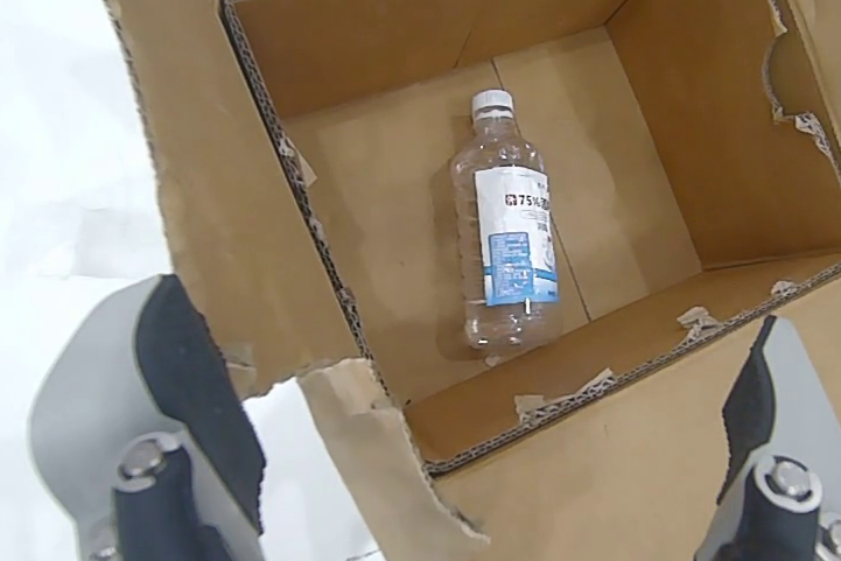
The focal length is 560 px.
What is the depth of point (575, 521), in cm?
24.6
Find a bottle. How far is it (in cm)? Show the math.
Location: (502, 193)
Edges: (492, 90), (515, 352)
Apparent size = sqrt((515 - 492)^2 + (352 - 90)^2) = 263 px
True size ≈ 18.8 cm
Distance from the camera = focal length * true size / apparent size = 560 * 18.8 / 263 = 40.0 cm
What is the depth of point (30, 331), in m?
0.343
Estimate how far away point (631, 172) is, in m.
0.463
